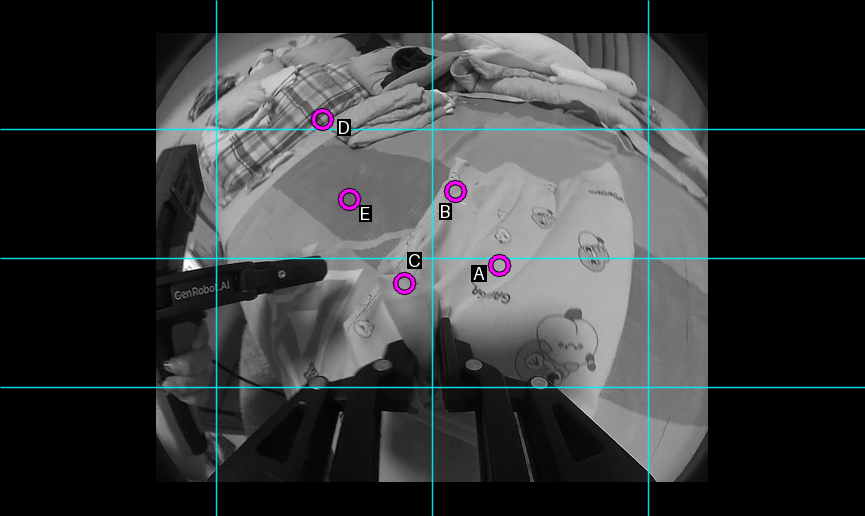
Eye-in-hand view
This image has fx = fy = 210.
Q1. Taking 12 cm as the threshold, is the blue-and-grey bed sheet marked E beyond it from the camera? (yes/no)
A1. yes

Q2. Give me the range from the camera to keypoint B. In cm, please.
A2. 19.0 cm

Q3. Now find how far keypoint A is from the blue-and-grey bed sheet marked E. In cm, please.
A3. 21.4 cm

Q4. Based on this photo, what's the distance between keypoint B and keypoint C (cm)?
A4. 11.6 cm

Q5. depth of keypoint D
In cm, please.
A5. 57.9 cm

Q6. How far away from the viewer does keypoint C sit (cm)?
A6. 11.6 cm

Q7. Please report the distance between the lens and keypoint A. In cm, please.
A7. 13.5 cm

